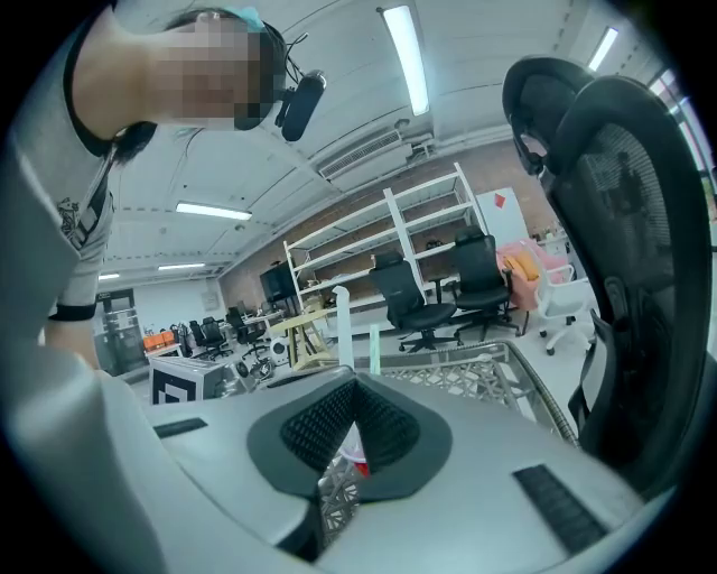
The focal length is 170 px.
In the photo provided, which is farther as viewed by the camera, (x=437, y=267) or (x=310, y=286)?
(x=310, y=286)

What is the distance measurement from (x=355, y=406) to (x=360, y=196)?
9.882ft

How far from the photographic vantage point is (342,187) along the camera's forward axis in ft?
8.315

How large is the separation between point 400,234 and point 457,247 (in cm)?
67.7

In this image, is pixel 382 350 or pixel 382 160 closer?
pixel 382 350

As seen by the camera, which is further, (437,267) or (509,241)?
(437,267)

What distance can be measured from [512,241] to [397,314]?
60.98 inches

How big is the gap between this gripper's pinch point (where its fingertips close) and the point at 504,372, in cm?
32.5

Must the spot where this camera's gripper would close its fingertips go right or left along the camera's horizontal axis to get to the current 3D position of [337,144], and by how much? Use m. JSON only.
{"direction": "left", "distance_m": 0.267}

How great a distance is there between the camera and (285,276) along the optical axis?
3075mm

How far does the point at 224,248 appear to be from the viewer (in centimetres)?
359.4

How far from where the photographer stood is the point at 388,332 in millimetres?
2212

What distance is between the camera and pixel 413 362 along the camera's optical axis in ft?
1.268

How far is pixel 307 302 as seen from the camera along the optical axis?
254.1cm

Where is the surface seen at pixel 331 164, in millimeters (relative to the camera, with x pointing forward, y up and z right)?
(2031, 1666, -384)

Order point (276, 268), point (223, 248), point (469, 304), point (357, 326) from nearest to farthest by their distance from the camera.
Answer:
point (469, 304), point (357, 326), point (276, 268), point (223, 248)

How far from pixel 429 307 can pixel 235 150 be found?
106.65 inches

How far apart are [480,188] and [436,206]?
2.330 ft

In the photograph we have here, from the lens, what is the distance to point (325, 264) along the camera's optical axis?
290.2cm

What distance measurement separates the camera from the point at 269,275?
128.43 inches

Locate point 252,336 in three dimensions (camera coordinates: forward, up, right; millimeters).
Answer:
(2960, -1027, -2105)

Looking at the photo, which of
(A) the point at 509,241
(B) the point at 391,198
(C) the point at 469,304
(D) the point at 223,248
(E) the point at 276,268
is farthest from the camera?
(D) the point at 223,248

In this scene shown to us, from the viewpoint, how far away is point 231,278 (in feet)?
14.524

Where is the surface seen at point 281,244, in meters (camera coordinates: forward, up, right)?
(3.425, 0.867, -1.667)

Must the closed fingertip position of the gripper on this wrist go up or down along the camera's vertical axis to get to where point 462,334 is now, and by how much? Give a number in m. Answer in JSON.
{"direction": "down", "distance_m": 0.429}

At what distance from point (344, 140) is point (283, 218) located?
6.977ft

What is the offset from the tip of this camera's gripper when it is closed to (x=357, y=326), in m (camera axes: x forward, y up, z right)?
(2.446, -0.588, -0.008)
